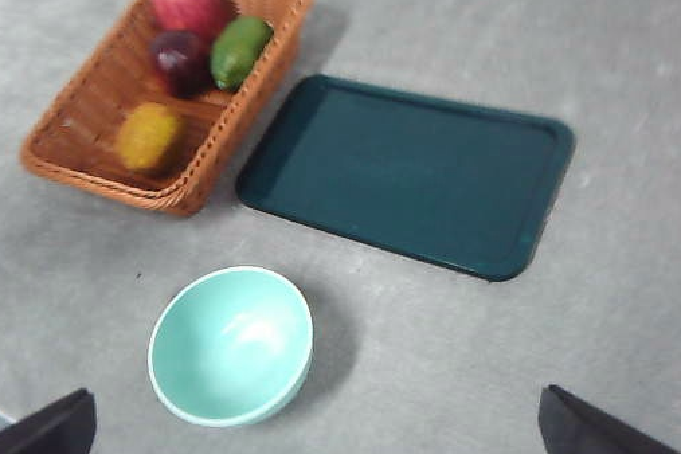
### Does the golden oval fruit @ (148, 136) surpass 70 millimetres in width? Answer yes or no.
No.

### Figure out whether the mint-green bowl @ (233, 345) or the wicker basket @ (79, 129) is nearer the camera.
mint-green bowl

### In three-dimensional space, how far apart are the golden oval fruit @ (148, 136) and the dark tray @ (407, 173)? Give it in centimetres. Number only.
23.0

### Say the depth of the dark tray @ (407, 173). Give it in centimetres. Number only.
52.8

